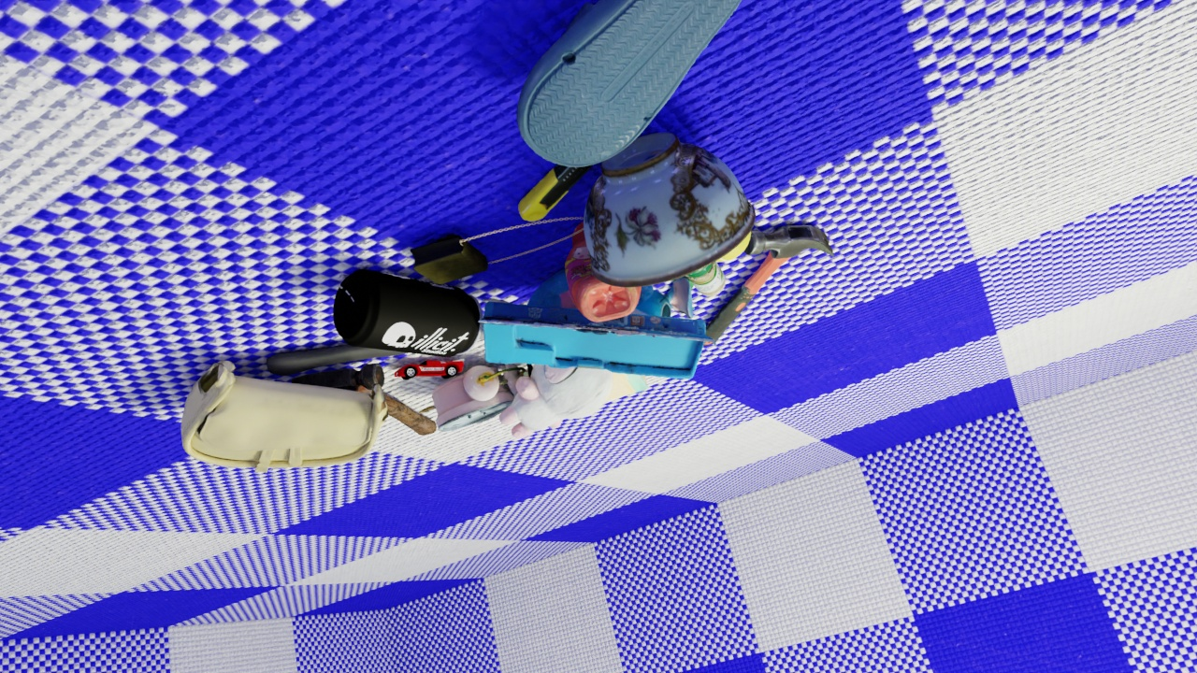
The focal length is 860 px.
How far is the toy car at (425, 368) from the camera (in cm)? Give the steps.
Edge pixels: (396, 370), (464, 368)
Real size ≈ 9.1 cm
Apparent size = √((464 - 396)² + (370 - 368)²) = 68 px
Depth = focal length × real size / apparent size = 860 × 9.1 / 68 = 115.1 cm
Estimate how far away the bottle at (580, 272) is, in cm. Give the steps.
Edge pixels: (572, 235), (637, 306)
Real size ≈ 9.7 cm
Apparent size = √((637 - 572)² + (306 - 235)²) = 96 px
Depth = focal length × real size / apparent size = 860 × 9.7 / 96 = 86.9 cm
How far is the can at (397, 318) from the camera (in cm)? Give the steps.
Edge pixels: (333, 304), (479, 322)
Real size ≈ 15.8 cm
Apparent size = √((479 - 333)² + (322 - 304)²) = 147 px
Depth = focal length × real size / apparent size = 860 × 15.8 / 147 = 92.4 cm
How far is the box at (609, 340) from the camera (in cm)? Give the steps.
Edge pixels: (482, 331), (702, 350)
Real size ≈ 24.0 cm
Apparent size = √((702 - 482)² + (350 - 331)²) = 221 px
Depth = focal length × real size / apparent size = 860 × 24.0 / 221 = 93.4 cm
